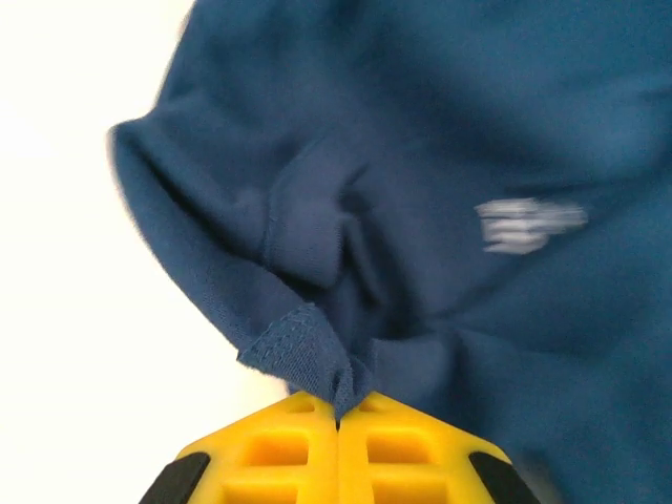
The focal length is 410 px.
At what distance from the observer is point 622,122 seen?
177 millimetres

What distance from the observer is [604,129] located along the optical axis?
0.18 meters

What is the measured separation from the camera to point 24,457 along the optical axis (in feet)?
0.53

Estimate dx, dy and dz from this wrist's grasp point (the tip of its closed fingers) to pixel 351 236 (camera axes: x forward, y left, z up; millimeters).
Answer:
(82, -7, 42)

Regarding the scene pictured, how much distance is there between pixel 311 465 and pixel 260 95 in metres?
0.17

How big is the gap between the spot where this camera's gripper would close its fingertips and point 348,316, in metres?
0.08

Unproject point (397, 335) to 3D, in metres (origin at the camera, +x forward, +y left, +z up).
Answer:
(0.173, -0.028, -0.034)

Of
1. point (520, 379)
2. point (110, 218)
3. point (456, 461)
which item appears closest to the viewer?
point (456, 461)

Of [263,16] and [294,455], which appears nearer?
[294,455]

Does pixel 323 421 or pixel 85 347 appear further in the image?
pixel 85 347

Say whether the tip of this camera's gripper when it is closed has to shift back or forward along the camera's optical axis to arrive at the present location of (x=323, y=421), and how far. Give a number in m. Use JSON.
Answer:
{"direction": "back", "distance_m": 0.020}

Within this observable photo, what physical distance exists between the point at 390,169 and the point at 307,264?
62mm

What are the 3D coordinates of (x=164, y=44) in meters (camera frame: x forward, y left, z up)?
(0.204, 0.083, 0.104)

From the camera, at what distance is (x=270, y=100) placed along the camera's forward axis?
7.37 inches

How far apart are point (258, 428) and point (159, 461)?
0.12 meters

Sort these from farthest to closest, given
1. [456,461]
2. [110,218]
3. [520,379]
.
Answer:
[110,218], [520,379], [456,461]

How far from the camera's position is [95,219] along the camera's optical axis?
0.599 ft

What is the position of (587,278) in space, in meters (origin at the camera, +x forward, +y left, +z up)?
(0.174, -0.109, -0.011)

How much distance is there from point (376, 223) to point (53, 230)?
0.464 feet

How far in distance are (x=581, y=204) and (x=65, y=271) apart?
0.747ft

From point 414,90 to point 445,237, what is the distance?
7.0cm

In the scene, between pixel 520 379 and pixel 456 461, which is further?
pixel 520 379

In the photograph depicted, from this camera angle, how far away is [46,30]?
0.643ft

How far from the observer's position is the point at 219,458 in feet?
0.20

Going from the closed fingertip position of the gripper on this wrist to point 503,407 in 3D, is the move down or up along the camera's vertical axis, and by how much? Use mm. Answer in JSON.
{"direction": "down", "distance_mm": 25}

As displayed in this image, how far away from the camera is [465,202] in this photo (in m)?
0.19

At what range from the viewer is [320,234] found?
168mm
